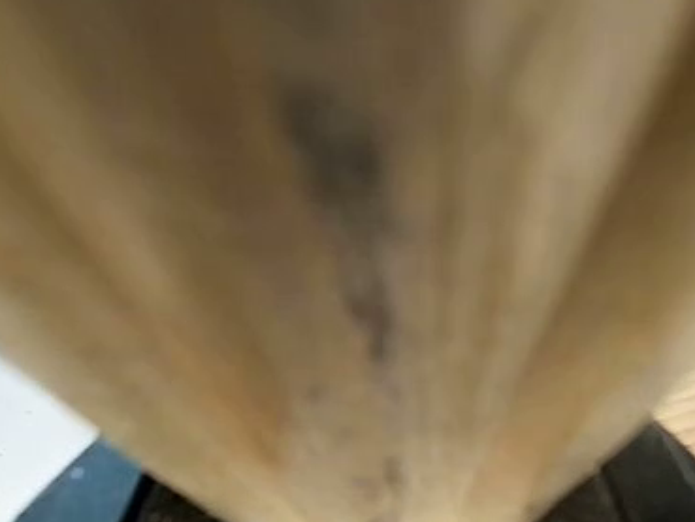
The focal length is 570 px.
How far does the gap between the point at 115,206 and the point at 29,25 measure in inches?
0.53

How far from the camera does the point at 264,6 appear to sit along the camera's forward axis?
4.0 cm

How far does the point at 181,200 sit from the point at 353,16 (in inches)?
0.76

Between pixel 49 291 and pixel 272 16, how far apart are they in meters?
0.032

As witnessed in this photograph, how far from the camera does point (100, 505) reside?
6.3 centimetres

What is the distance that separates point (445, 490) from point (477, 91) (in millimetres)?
47

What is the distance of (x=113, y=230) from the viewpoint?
0.050 m

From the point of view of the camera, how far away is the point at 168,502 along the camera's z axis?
6.7 cm

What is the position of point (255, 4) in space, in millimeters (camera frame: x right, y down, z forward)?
(-6, -17, 40)

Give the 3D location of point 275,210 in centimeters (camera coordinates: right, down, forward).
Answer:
(-0.6, -0.4, 4.7)

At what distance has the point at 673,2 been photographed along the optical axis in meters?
0.039

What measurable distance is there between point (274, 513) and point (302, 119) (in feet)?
0.164

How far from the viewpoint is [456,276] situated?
4.8 cm

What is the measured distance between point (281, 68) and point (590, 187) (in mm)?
25

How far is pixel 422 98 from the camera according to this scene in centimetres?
4.1

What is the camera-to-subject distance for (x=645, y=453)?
6.3 cm

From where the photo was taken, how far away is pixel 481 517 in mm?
71

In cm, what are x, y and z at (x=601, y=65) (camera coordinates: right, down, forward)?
(1.8, -1.4, 4.1)
